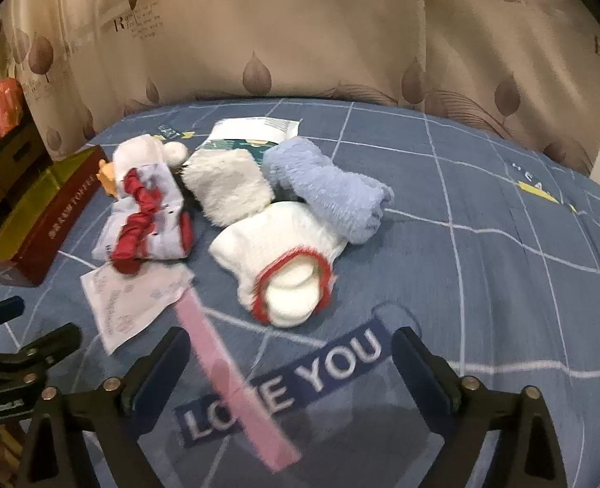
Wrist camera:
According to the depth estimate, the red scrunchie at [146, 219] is 0.181 meters from the camera.
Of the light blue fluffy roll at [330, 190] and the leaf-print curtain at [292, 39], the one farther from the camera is the leaf-print curtain.
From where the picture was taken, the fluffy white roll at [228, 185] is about 0.177 meters away.
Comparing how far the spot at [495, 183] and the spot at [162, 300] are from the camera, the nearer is the spot at [162, 300].
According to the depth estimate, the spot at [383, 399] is 0.118 meters from the camera.
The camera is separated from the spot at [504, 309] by 0.142 meters.
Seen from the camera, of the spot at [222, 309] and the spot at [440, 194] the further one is the spot at [440, 194].
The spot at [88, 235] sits 0.220 meters from the camera.
